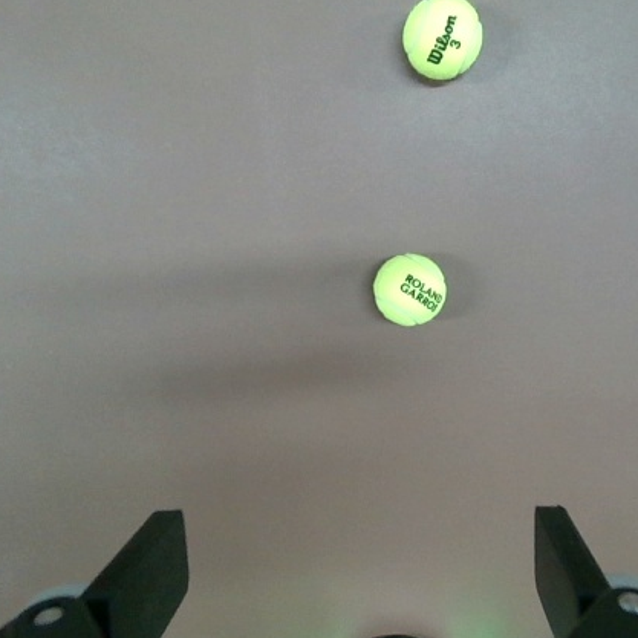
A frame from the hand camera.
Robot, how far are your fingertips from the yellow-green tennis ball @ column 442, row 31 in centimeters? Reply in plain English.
43.3 cm in a straight line.
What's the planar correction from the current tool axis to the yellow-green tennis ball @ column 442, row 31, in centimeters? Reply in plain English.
It's 5.0 cm right and 24.4 cm up in the gripper's frame.
